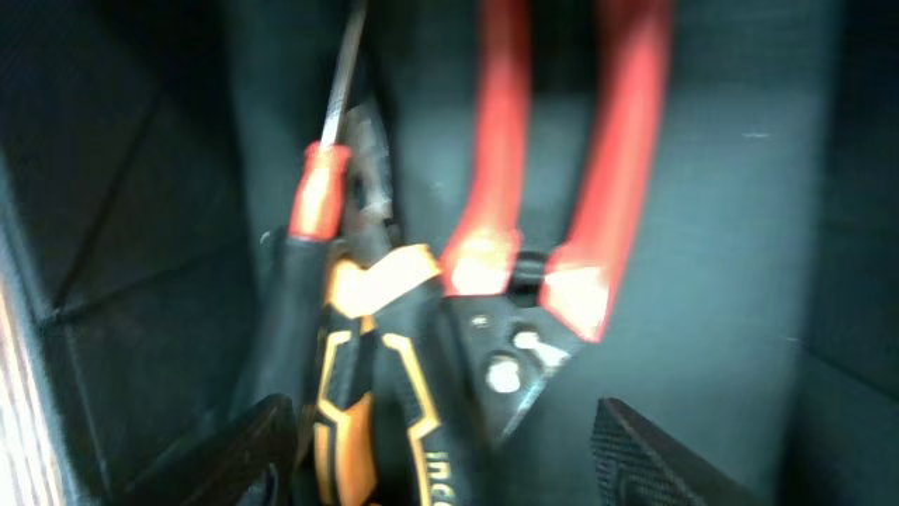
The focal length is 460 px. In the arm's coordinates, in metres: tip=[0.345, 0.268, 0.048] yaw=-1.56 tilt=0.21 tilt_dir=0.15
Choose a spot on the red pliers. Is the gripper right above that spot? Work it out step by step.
Red pliers: pixel (520, 339)
Spot straight below the gripper: (448, 349)
Gap right in the image ≈ 0.021 m
Gap up in the image ≈ 0.000 m
Image right, in the arm's axes = (cos(yaw), sin(yaw)) = (cos(-1.56), sin(-1.56)) = (0.011, -1.000)
Image up, in the arm's axes = (-sin(yaw), cos(yaw)) = (1.000, 0.011)
Move = gap right × image right + gap up × image up = 0.021 × (0.011, -1.000) + 0.000 × (1.000, 0.011) = (0.000, -0.021) m
New position = tip + move = (0.345, 0.268) + (0.000, -0.021) = (0.345, 0.247) m
Distance to move = √(0.000² + (-0.021)²) = 0.021 m
Lined up (within 0.02 m)? 0.021 ≥ 0.02, so no
